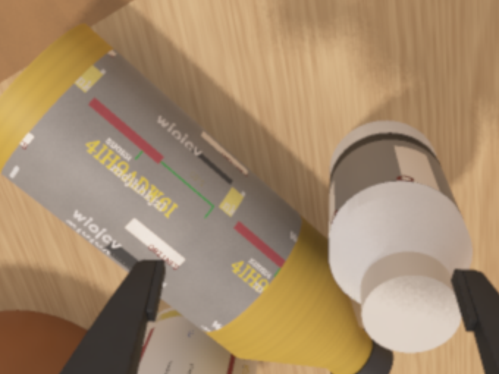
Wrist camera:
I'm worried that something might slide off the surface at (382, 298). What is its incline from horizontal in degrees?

0

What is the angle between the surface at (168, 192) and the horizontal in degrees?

35

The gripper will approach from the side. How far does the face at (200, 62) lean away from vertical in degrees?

90

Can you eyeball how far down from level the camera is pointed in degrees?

62

